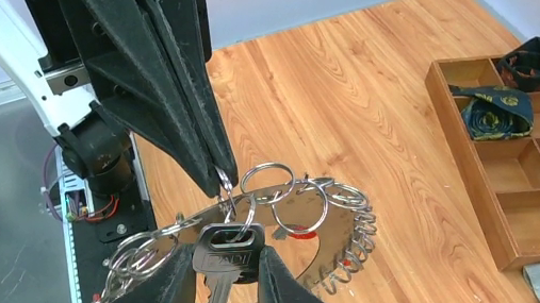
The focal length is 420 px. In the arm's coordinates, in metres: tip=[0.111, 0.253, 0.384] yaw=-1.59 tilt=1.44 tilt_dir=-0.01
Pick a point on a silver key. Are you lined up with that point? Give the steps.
Silver key: at (228, 263)
Where the gripper would land, going straight down: (226, 255)
Gap right in the picture ≈ 0.001 m
Gap up in the picture ≈ -0.004 m
Picture right, in the arm's axes = (cos(yaw), sin(yaw)) = (cos(-1.59), sin(-1.59)) = (-0.019, -1.000)
Picture up, in the arm's axes = (-sin(yaw), cos(yaw)) = (1.000, -0.019)
Move = gap right × picture right + gap up × picture up = 0.001 × (-0.019, -1.000) + (-0.004) × (1.000, -0.019) = (-0.004, -0.001) m
Goal = tip + move = (0.111, 0.253) + (-0.004, -0.001) = (0.107, 0.252) m
Distance to move = √((-0.004)² + (-0.001)²) = 0.004 m
Lined up (within 0.02 m)? 0.004 < 0.02, so yes
